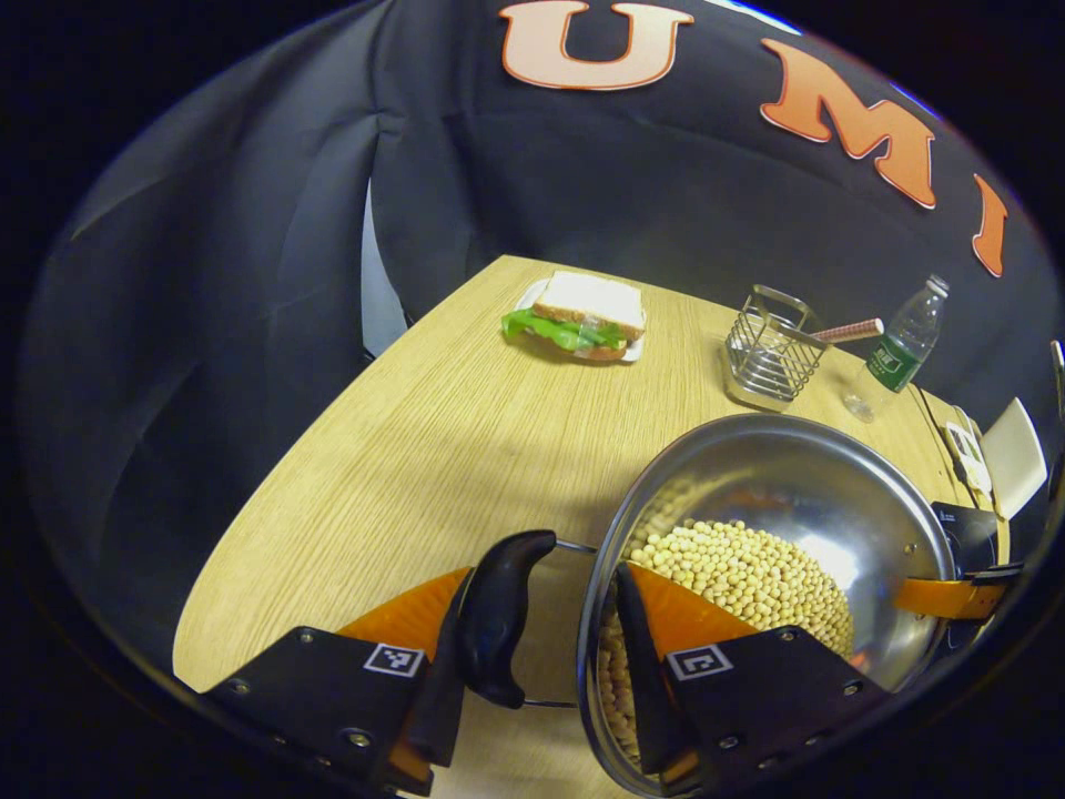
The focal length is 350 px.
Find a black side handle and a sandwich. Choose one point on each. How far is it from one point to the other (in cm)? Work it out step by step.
Black side handle: at (496, 592), depth ≈ 10.8 cm
Sandwich: at (585, 314), depth ≈ 30.8 cm
Offset in the image plane ≈ 17.5 cm
Depth offset = 30.8 - 10.8 = 20.0 cm
Straight-line distance = √(offset in the image plane² + depth offset²) = √(17.5² + 20.0²) = 26.6 cm
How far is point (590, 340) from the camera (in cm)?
30.9
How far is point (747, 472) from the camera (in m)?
0.189
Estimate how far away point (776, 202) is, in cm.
35.2
